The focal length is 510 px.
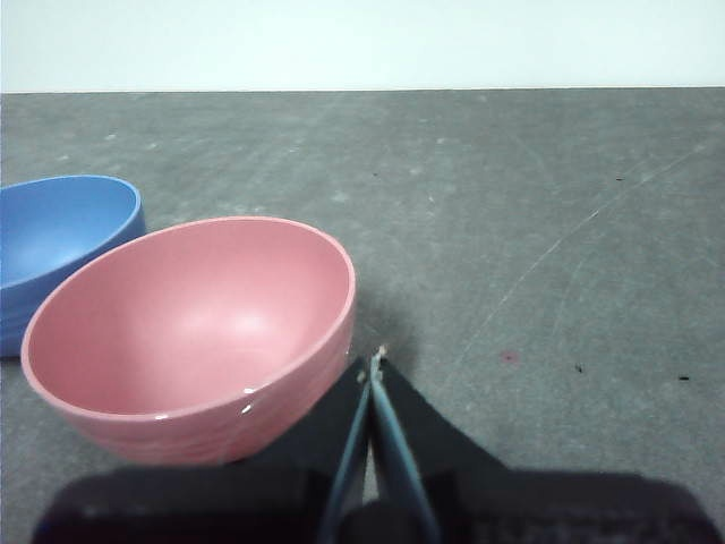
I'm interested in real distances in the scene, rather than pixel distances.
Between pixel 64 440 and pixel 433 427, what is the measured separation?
25.5cm

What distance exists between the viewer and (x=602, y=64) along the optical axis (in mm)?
696

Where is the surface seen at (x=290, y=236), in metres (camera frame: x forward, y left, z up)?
(0.284, 0.045, 0.019)

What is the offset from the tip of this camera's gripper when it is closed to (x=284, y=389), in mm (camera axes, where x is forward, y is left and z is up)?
(54, 32, -18)

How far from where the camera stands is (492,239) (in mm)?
403

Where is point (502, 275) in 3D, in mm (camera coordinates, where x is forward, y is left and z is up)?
(362, -93, -4)

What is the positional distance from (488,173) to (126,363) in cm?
36.8

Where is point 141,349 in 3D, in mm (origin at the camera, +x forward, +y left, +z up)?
(269, 121, -42)

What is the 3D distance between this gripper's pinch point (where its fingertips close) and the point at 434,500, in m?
0.066

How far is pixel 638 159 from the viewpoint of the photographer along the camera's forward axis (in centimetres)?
50.3

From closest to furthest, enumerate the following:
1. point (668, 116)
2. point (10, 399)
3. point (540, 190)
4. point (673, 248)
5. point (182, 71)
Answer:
1. point (10, 399)
2. point (673, 248)
3. point (540, 190)
4. point (668, 116)
5. point (182, 71)

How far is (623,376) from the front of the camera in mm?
280

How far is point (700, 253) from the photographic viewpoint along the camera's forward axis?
0.368 metres

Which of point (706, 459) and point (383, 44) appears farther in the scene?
point (383, 44)

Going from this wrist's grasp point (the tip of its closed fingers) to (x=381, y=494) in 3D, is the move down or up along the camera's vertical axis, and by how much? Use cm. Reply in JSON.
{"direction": "down", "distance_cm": 2.4}

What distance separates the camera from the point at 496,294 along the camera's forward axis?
34.7 centimetres

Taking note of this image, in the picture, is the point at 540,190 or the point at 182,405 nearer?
the point at 182,405

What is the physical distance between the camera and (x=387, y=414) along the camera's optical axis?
100 mm

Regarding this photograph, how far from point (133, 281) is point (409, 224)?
0.228 metres

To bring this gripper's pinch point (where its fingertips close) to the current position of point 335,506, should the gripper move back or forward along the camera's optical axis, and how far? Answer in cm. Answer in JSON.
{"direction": "back", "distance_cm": 5.3}

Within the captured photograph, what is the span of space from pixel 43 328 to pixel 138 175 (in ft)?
1.215

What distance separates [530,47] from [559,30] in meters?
0.040

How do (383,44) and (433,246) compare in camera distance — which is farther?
(383,44)

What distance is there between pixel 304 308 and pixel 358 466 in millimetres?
179

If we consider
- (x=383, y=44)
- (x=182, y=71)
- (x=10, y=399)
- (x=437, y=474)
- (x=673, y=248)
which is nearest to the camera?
(x=437, y=474)

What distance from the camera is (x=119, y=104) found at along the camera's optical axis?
785 mm

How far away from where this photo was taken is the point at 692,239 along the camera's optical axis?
384 mm
